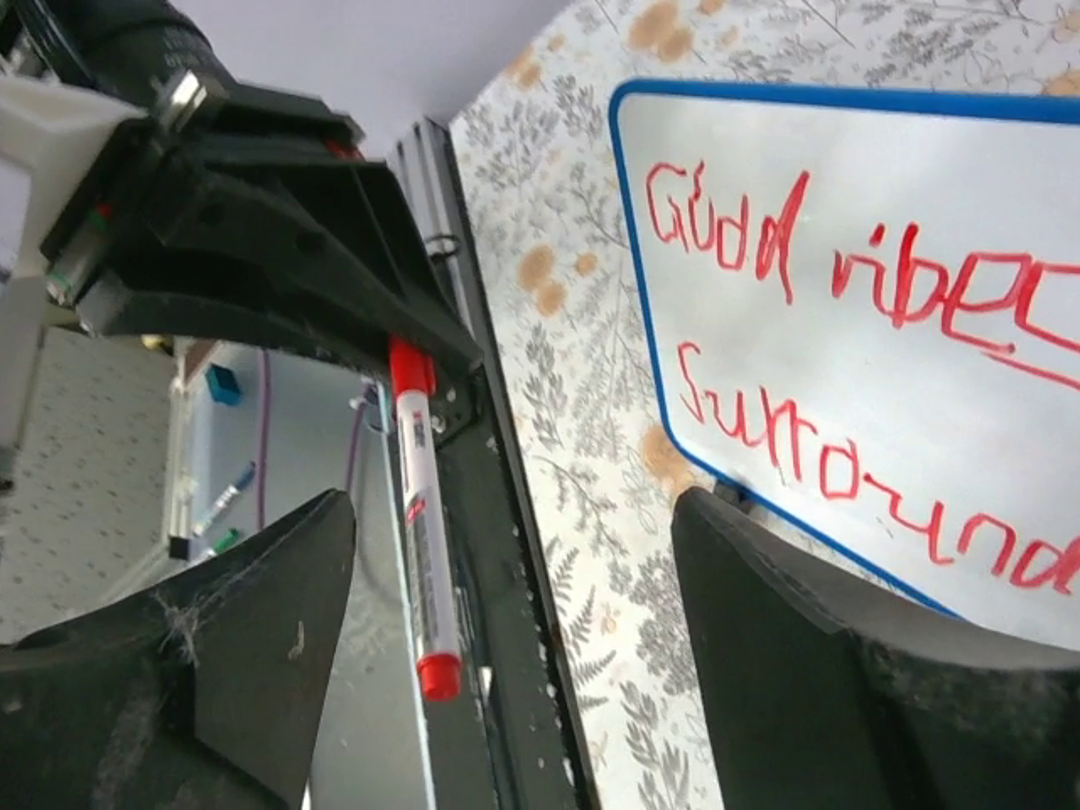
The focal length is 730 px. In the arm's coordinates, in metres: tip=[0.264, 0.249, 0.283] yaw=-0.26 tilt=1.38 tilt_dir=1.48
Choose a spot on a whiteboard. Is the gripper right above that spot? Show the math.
Whiteboard: pixel (928, 260)
Spot straight below the gripper: (922, 640)
Error right in the image ≈ 0.068 m
Error up in the image ≈ 0.096 m
Image right, in the arm's axes = (cos(yaw), sin(yaw)) = (cos(-0.26), sin(-0.26)) = (0.966, -0.257)
Image up, in the arm's axes = (-sin(yaw), cos(yaw)) = (0.257, 0.966)
Move = error right * image right + error up * image up = 0.068 * (0.966, -0.257) + 0.096 * (0.257, 0.966) = (0.090, 0.075) m
Target = tip + move = (0.264, 0.249) + (0.090, 0.075) = (0.354, 0.324) m
Length of the move = sqrt(0.090^2 + 0.075^2) = 0.117 m
Lined up (within 0.02 m)? 0.117 >= 0.02, so no
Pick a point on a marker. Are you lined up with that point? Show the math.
Marker: pixel (412, 372)
Spot straight below the gripper: (922, 640)
Error right in the image ≈ -0.076 m
Error up in the image ≈ 0.072 m
Image right, in the arm's axes = (cos(yaw), sin(yaw)) = (cos(-0.26), sin(-0.26)) = (0.966, -0.257)
Image up, in the arm's axes = (-sin(yaw), cos(yaw)) = (0.257, 0.966)
Move = error right * image right + error up * image up = -0.076 * (0.966, -0.257) + 0.072 * (0.257, 0.966) = (-0.055, 0.089) m
Target = tip + move = (0.264, 0.249) + (-0.055, 0.089) = (0.209, 0.338) m
Length of the move = sqrt((-0.055)^2 + 0.089^2) = 0.105 m
Lined up (within 0.02 m)? 0.105 >= 0.02, so no
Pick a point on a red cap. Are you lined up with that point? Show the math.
Red cap: pixel (437, 667)
Spot straight below the gripper: (922, 640)
Error right in the image ≈ -0.039 m
Error up in the image ≈ -0.028 m
Image right, in the arm's axes = (cos(yaw), sin(yaw)) = (cos(-0.26), sin(-0.26)) = (0.966, -0.257)
Image up, in the arm's axes = (-sin(yaw), cos(yaw)) = (0.257, 0.966)
Move = error right * image right + error up * image up = -0.039 * (0.966, -0.257) + (-0.028) * (0.257, 0.966) = (-0.045, -0.017) m
Target = tip + move = (0.264, 0.249) + (-0.045, -0.017) = (0.219, 0.232) m
Length of the move = sqrt((-0.045)^2 + (-0.017)^2) = 0.048 m
Lined up (within 0.02 m)? 0.048 >= 0.02, so no
